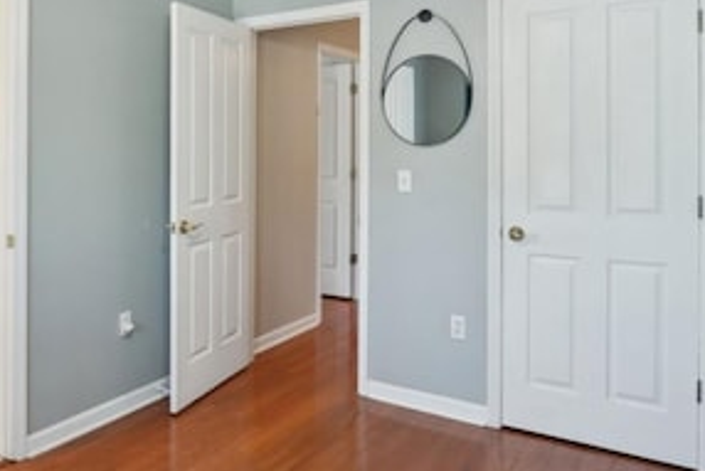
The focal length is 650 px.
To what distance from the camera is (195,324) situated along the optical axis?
3342mm

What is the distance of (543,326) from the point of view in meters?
3.14

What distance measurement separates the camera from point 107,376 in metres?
3.13

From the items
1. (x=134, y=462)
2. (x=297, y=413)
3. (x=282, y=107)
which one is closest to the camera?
(x=134, y=462)

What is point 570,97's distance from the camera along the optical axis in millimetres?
2947

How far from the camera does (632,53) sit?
281 centimetres

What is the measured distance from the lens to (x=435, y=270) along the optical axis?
11.0 ft

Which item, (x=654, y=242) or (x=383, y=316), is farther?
(x=383, y=316)

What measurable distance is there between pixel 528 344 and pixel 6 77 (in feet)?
8.46

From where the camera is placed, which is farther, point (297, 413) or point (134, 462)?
point (297, 413)

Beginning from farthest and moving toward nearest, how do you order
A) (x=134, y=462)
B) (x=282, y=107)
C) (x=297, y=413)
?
1. (x=282, y=107)
2. (x=297, y=413)
3. (x=134, y=462)

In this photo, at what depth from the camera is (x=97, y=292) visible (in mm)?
3033

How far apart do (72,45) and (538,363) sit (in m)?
2.55

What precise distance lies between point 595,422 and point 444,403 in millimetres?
664

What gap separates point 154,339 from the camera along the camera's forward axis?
3400 millimetres

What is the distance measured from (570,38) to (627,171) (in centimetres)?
62

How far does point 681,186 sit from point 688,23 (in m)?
0.65

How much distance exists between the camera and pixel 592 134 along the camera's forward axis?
2923 millimetres

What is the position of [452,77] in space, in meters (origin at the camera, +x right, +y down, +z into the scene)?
(0.46, -0.78, 3.17)

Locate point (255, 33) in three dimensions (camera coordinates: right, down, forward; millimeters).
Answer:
(-596, -1223, 3764)

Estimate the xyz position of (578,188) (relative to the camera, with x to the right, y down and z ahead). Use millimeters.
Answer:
(955, -227, 2984)

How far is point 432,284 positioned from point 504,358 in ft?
1.50
